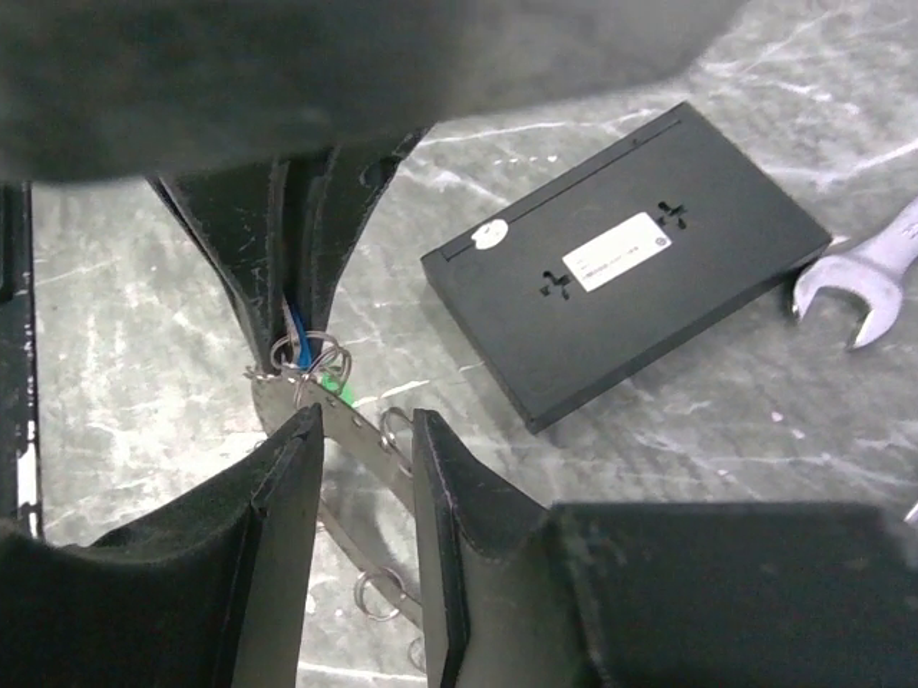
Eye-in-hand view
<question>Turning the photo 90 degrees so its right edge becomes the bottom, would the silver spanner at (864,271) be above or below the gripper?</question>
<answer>below</answer>
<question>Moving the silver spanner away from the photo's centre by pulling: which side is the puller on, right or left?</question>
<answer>right</answer>
